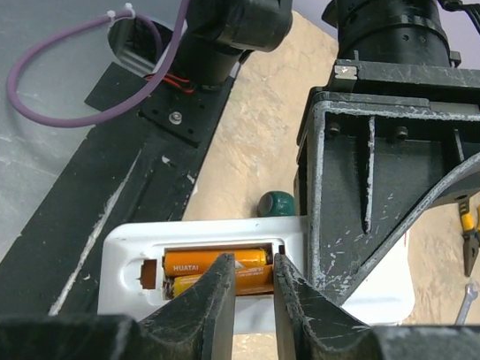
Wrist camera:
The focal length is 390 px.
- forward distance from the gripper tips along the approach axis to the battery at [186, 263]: 0.2 in
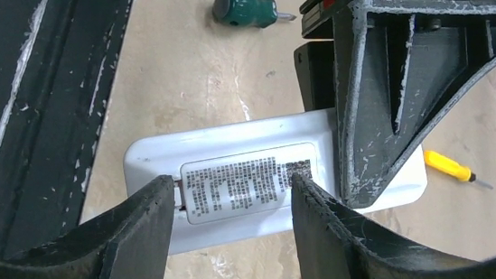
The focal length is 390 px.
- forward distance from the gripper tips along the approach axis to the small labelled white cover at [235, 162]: 0.4 in
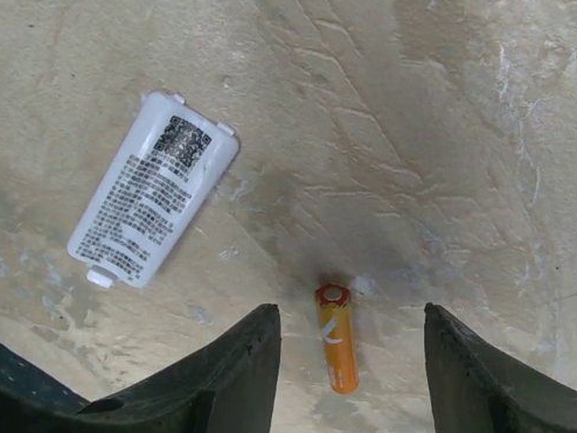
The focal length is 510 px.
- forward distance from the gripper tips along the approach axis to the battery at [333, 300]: 0.2 in
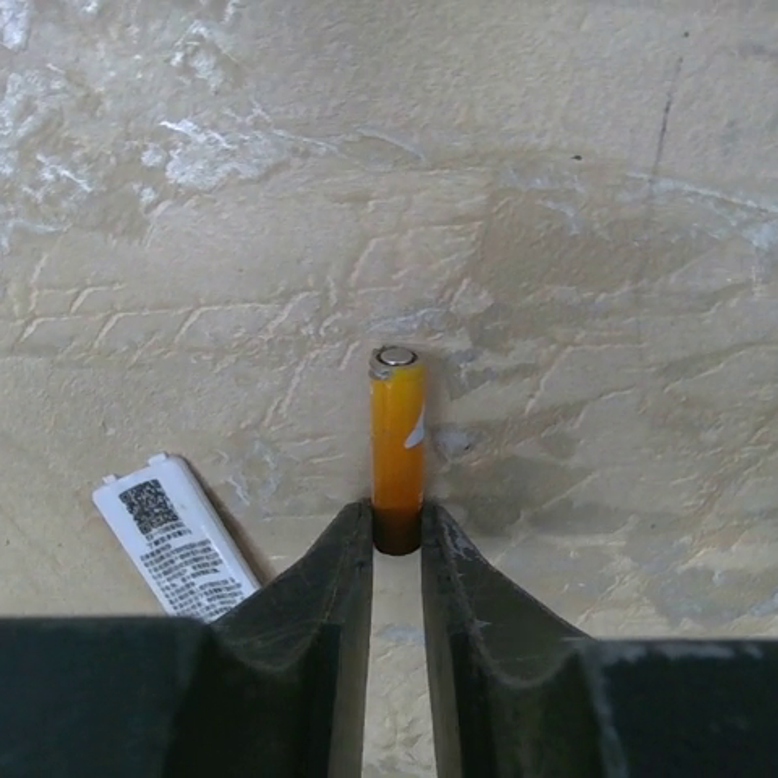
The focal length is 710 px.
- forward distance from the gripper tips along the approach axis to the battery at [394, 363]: 0.4 in
